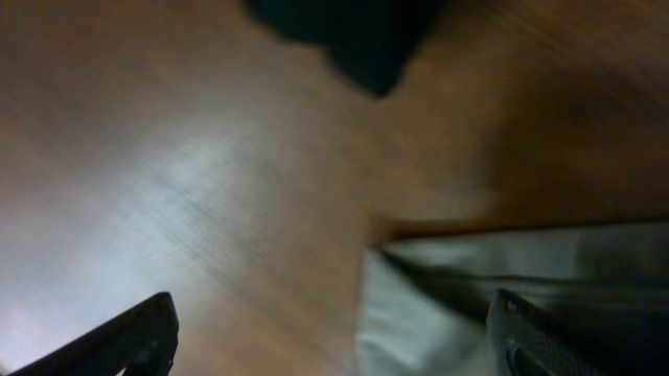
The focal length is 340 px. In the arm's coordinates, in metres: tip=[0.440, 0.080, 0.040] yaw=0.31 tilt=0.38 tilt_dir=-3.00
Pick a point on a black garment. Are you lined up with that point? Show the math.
Black garment: at (370, 31)
Where the gripper would land: (377, 231)
Gap right in the image ≈ -0.006 m
Gap up in the image ≈ 0.072 m
Image right, in the arm's axes = (cos(yaw), sin(yaw)) = (cos(0.31), sin(0.31)) = (0.952, 0.305)
Image up, in the arm's axes = (-sin(yaw), cos(yaw)) = (-0.305, 0.952)
Move = gap right × image right + gap up × image up = -0.006 × (0.952, 0.305) + 0.072 × (-0.305, 0.952) = (-0.028, 0.067) m
Target = tip + move = (0.440, 0.080) + (-0.028, 0.067) = (0.412, 0.147) m
Length of the move = √((-0.028)² + 0.067²) = 0.073 m
Lined up (within 0.02 m)? 0.073 ≥ 0.02, so no
